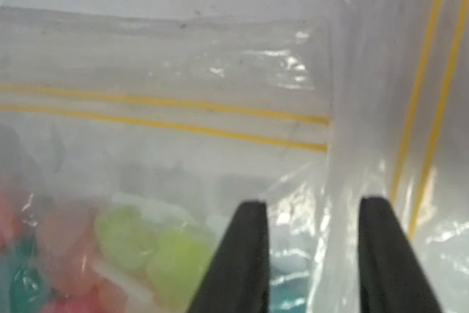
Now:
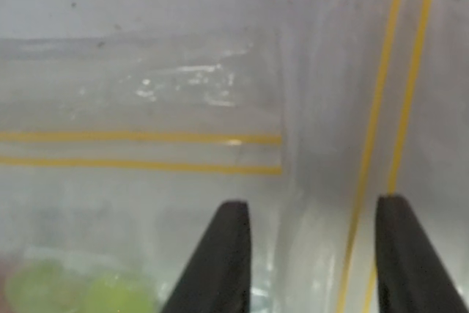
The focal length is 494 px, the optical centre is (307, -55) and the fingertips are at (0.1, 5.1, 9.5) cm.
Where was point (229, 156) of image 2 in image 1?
[285, 131]
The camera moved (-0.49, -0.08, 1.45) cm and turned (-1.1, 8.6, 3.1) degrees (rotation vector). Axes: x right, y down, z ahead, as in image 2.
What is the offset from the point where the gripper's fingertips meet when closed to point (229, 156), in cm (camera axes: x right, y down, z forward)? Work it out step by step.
Match in image 1: (285, 131)
Lens distortion: small
Corrected for the turn = (285, 131) rotated by (1.1, -8.6, -3.1) degrees = (220, 126)
Shift in y = 126 - 156 = -30 px
Pixels from centre = 126 - (-55) = 181 px
Depth = (focal length * move down - pixels from centre * move ahead) / shift = (494 * (-0.08) - 181 * 1.45) / (-30) = (-39.52 - 262.45) / (-30) = -301.97 / (-30) = 10.1 cm
Right of the camera ~ -1.6 cm
Down from the camera ~ 4.0 cm
From the fingertips = (right, down, depth) - fingertips = (-1.6, 4.0, 10.1) - (0.1, 5.1, 9.5) = (-1.7, -1.1, 0.6) cm
Between the fingers? maybe
